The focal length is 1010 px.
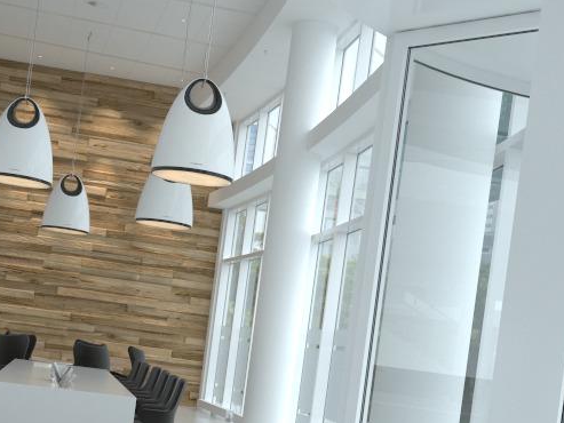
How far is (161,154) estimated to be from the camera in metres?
10.5

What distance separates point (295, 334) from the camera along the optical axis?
1456 cm

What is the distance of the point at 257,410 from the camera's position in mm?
14256

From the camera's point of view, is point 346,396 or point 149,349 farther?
point 149,349

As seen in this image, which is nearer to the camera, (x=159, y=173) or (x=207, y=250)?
(x=159, y=173)

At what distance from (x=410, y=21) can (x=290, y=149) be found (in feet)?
31.1

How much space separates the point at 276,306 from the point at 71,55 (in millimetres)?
8618

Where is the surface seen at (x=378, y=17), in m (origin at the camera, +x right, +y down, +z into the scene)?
(0.48, -0.96, 5.32)

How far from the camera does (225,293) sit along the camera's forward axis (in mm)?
21507

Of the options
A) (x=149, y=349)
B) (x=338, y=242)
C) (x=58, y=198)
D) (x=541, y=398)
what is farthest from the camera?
(x=149, y=349)

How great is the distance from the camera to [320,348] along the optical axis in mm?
13756

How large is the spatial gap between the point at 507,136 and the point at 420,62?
70 cm

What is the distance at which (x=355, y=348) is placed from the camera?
5270 millimetres

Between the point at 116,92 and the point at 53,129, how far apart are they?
5.09 ft

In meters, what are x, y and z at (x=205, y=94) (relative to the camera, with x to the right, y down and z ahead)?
(-1.53, -2.30, 20.68)

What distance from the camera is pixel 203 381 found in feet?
69.8

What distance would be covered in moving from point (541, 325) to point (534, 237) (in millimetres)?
204

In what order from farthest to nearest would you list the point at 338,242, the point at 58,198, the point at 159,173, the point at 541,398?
the point at 58,198 > the point at 338,242 > the point at 159,173 > the point at 541,398

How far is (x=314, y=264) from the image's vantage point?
15.5 meters

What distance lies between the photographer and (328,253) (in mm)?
14839

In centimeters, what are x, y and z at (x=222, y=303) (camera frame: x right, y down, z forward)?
(-126, 195, 2147)

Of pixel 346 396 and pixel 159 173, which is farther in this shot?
pixel 159 173

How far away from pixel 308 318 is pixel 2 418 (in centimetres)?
635
